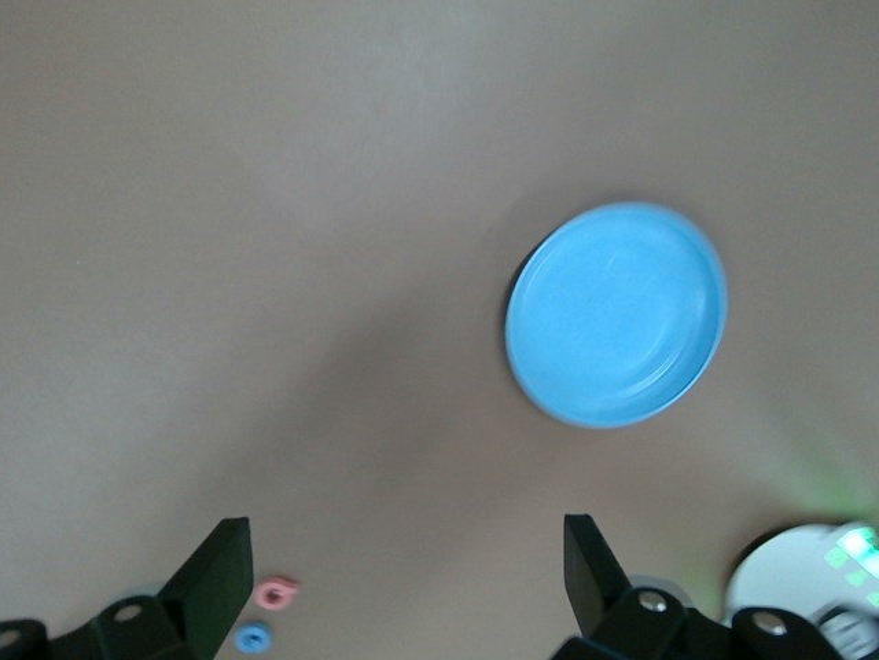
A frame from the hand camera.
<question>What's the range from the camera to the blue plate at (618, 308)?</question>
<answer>Around 19.0 inches.</answer>
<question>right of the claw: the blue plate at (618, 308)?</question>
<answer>Yes.</answer>
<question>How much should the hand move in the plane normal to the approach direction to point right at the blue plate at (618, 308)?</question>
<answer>6.9 inches to the right, then 1.7 inches up.</answer>
